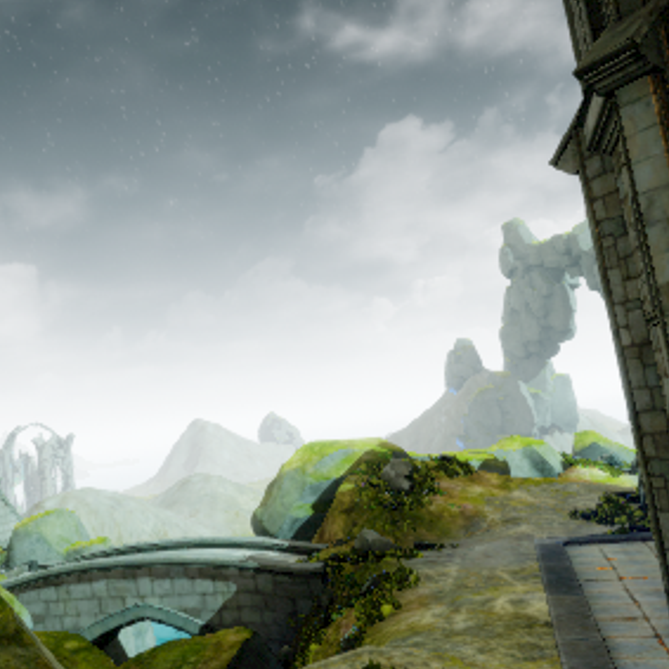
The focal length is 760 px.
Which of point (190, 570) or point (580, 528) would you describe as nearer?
point (190, 570)

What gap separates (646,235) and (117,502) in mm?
61675

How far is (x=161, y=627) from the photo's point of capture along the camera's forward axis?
188 ft

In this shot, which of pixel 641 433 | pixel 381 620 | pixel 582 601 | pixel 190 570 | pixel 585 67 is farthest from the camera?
pixel 190 570

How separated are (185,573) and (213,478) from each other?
177 ft

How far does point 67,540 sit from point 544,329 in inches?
2540

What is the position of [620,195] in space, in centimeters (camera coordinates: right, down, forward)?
(470, -241, 1406)

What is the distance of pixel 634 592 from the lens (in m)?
17.0

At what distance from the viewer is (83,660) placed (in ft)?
39.0

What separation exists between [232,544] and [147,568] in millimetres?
3554

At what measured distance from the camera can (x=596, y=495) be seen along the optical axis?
99.6 ft

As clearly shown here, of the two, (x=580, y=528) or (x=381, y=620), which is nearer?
(x=381, y=620)

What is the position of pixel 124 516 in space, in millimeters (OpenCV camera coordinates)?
(-18807, 15983, 64486)

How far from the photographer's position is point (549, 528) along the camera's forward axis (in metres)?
25.1

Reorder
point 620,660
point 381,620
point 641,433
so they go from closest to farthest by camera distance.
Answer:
1. point 620,660
2. point 641,433
3. point 381,620

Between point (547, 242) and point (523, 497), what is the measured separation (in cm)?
5676

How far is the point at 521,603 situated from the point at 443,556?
5.05 meters

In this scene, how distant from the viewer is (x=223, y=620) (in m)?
23.2

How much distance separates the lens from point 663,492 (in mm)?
13876

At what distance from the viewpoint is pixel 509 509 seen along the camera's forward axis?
1078 inches

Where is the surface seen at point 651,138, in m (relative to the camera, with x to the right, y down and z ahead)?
(3.93, -2.55, 10.63)

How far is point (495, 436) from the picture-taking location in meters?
82.3

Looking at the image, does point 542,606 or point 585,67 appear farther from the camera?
point 542,606
